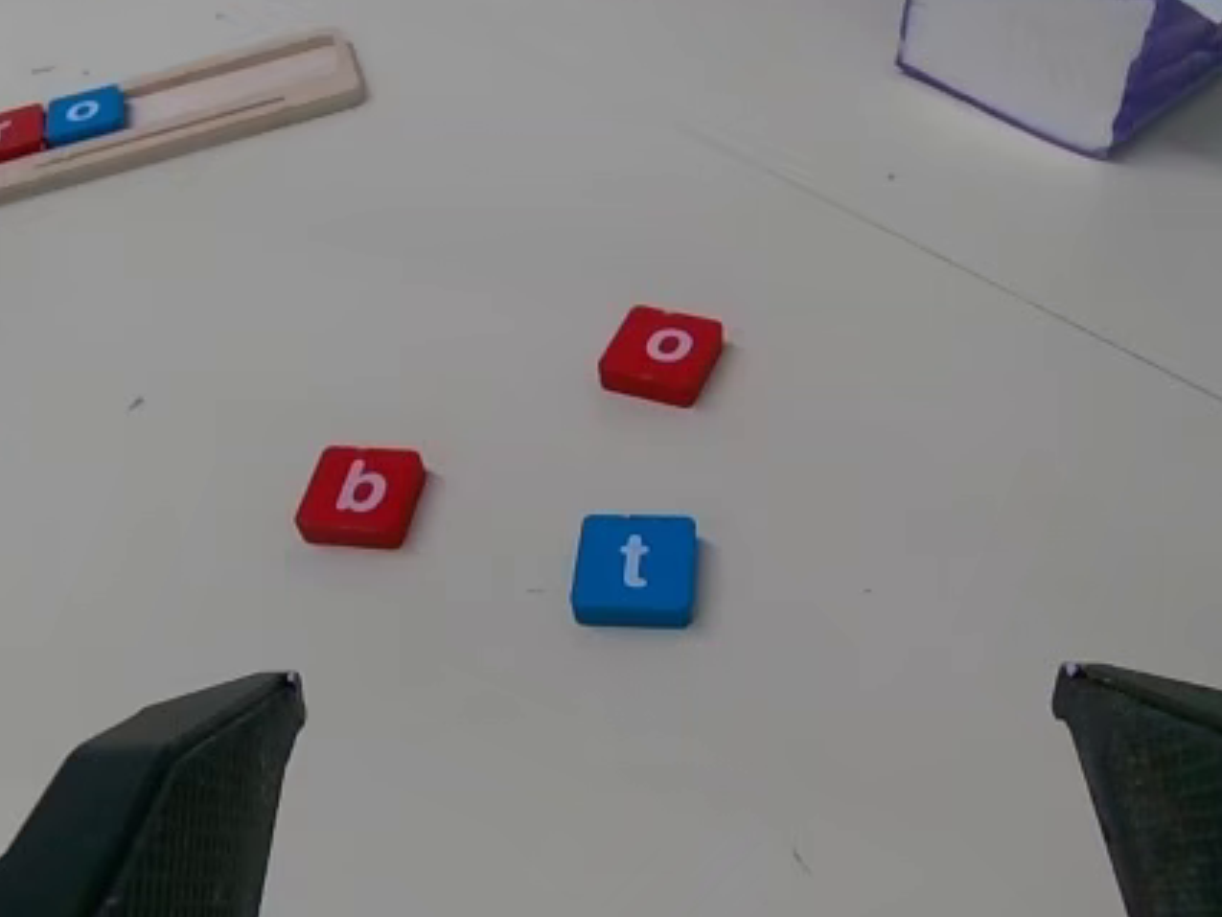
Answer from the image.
If this photo were mirrored by mistake, on which side of the blue block located at (636, 559) would the red block located at (363, 492) appear, right or left?
A: left
B: right
=> B
If the photo is rotated 180 degrees, on which side of the blue block located at (636, 559) does the red block located at (363, 492) appear, right or left?
A: left
B: right
=> B
